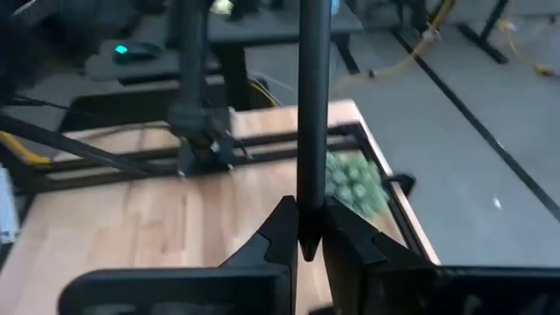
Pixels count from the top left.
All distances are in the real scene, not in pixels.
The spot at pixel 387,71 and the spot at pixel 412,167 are 1.02 meters apart.
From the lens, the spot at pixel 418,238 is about 0.51 meters away.
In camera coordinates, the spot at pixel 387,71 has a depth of 2.35 meters.
